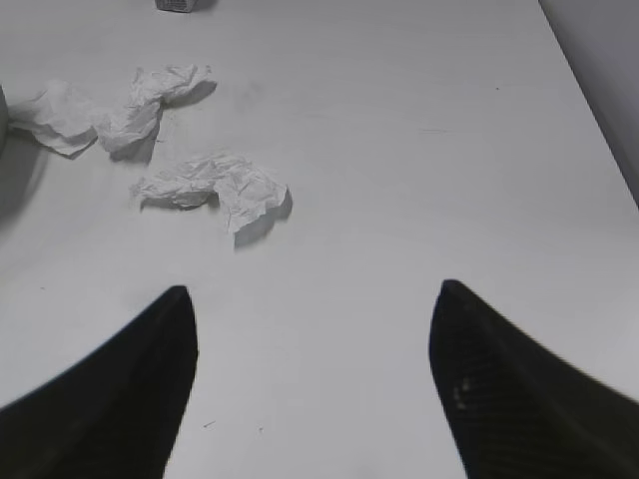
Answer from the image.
1. If the gripper moves 5.9in in the direction it points, is it still short of the wads near (150, 100), or not? Answer in JSON.
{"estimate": true}
2. sideways move needed to align with the wads near (150, 100) in inches? Answer in JSON. Count left as positive.
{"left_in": 5.7}
